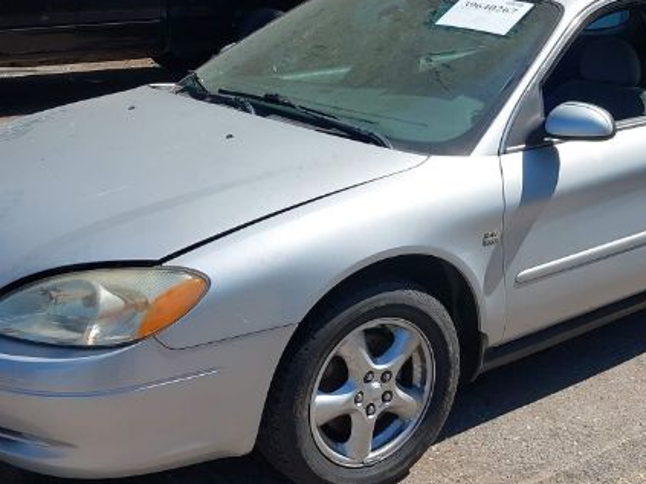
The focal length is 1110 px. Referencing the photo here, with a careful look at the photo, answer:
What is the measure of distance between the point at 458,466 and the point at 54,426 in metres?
1.42

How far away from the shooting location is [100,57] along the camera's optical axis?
9524mm

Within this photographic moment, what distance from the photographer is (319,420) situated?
339cm

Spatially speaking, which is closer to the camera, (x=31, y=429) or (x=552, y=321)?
(x=31, y=429)

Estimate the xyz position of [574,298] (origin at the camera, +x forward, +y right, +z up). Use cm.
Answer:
(408, 94, -21)

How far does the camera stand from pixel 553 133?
3.77 meters

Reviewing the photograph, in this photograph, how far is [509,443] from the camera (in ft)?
12.9

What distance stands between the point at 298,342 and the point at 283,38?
1.86m

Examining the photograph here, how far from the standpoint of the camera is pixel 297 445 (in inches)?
131

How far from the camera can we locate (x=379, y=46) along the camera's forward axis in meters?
4.34

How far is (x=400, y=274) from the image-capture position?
358 centimetres

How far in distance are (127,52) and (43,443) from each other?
6.92 m

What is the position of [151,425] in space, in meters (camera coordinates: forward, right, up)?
(3.10, -0.47, -0.50)

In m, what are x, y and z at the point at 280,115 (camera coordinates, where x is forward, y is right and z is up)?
(4.04, -0.15, 0.46)

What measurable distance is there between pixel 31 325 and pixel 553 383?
7.22 ft

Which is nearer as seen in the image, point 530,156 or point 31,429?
point 31,429

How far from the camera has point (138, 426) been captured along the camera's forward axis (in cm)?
308

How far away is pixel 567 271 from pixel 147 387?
168 centimetres

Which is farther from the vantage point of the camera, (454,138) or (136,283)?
(454,138)

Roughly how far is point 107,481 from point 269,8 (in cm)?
703

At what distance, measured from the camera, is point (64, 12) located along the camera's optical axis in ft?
29.8
